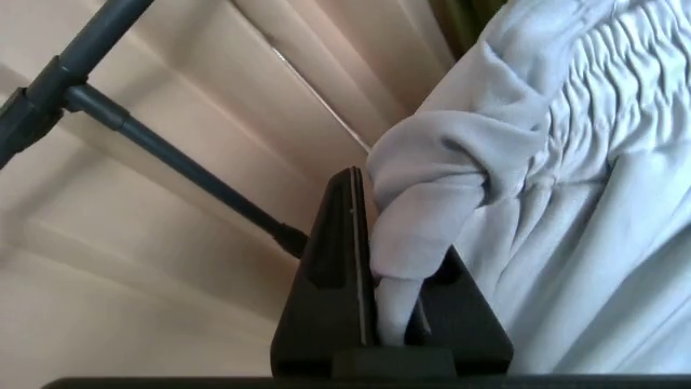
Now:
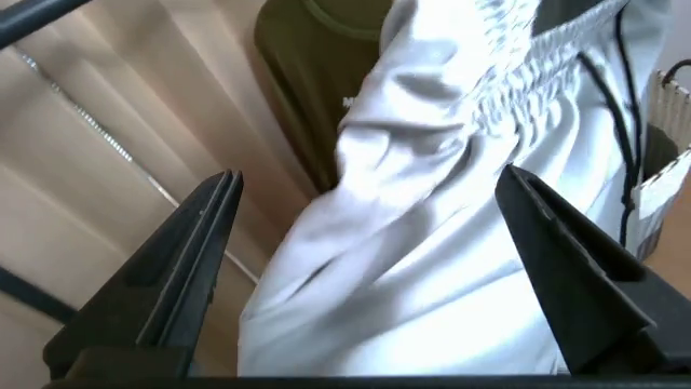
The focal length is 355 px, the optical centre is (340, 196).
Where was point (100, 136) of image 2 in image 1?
[273, 49]
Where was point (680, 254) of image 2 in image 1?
out of view
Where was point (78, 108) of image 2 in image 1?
[253, 21]
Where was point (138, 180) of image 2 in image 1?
[306, 93]
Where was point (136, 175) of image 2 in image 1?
[304, 88]
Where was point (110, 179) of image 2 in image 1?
[283, 93]
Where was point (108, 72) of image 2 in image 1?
out of view
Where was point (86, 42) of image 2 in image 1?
out of view
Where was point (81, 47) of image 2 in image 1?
out of view
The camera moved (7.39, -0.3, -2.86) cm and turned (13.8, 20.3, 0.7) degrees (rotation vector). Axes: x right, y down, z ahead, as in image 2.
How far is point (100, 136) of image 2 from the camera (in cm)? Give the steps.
In image 1: (273, 49)
Lens distortion: small
Without the rotation = (273, 49) rotated by (-13.8, -20.3, -0.7) degrees = (136, 131)
Disparity in x = 136 - 100 = 36 px
Pixels from centre = 136 - 340 = -204 px
Depth = (focal length × move right - pixels from centre × move ahead) / disparity = (355 × 7.39 - (-204) × (-2.86)) / 36 = (2623.45 - 583.44) / 36 = 2040.01 / 36 = 56.7 cm
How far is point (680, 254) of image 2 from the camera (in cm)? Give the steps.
In image 1: out of view, so can't triangulate
Estimated depth ≈ 100.9 cm
